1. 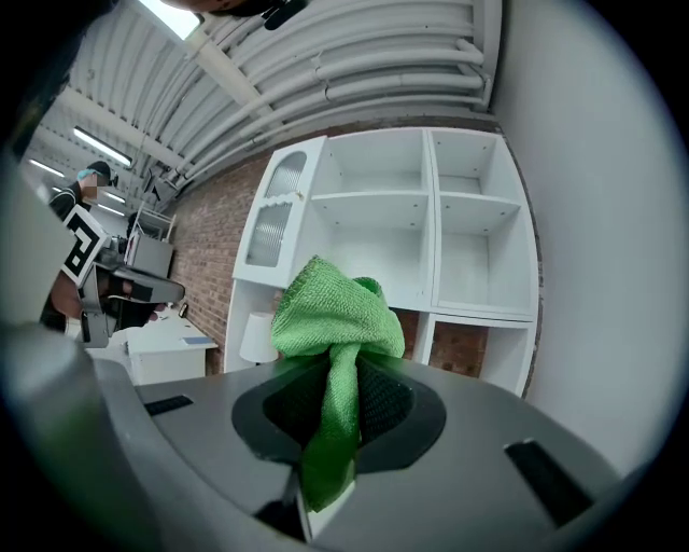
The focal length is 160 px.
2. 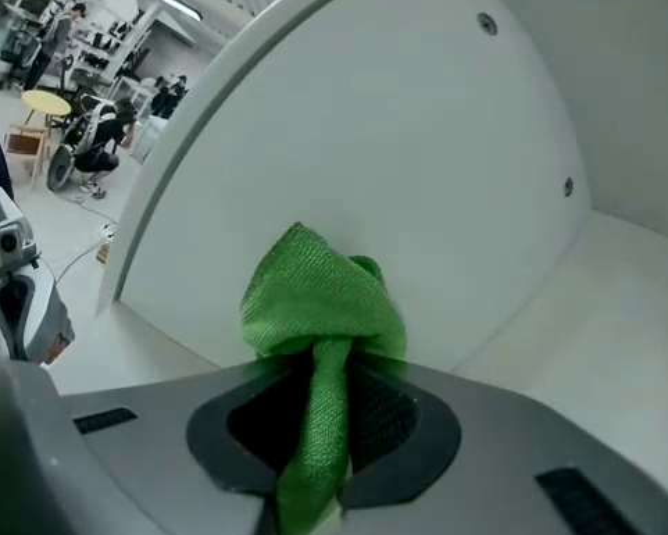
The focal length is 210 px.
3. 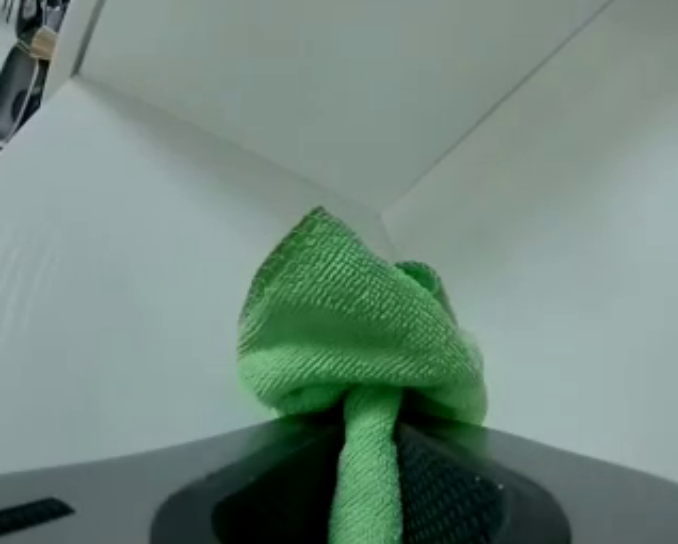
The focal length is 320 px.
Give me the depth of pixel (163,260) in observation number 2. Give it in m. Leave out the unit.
0.097
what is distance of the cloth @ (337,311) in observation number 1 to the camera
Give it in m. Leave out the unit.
0.088
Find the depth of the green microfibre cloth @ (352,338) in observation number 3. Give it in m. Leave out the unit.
0.095
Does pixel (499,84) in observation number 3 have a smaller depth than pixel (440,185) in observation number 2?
No
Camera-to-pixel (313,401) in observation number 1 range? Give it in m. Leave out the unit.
0.083
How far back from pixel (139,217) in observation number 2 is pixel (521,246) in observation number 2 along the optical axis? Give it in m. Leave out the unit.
0.038
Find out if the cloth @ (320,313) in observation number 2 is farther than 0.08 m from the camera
Yes
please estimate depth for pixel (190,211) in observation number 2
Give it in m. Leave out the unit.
0.090
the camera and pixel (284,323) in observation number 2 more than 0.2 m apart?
No
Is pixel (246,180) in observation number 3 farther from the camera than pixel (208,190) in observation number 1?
No
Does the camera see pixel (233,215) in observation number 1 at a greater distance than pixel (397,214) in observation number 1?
Yes
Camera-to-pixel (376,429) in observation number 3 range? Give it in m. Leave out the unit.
0.099
